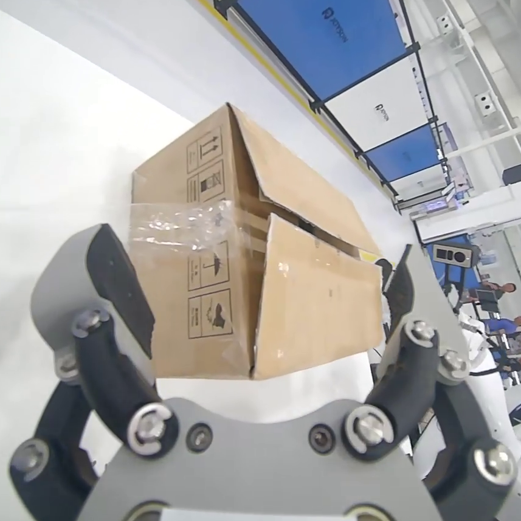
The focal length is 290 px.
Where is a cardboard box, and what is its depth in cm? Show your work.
Location: (244, 245)
Edge pixels: (222, 107), (280, 374)
Size in the image = sqrt((280 - 222)^2 + (374 - 107)^2) = 273 px
True size: about 23.8 cm
Distance = focal length * true size / size in the image = 290 * 23.8 / 273 = 25.3 cm
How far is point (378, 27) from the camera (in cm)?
236.7
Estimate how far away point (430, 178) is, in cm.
501.6
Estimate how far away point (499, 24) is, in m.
4.775
